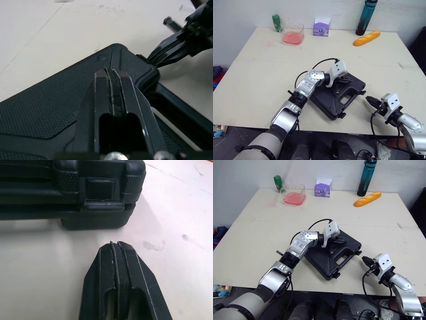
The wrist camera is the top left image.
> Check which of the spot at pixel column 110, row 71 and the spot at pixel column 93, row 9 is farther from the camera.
The spot at pixel column 93, row 9
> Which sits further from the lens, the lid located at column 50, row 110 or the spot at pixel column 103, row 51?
The spot at pixel column 103, row 51
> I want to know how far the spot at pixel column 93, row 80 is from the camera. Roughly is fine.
0.08 meters
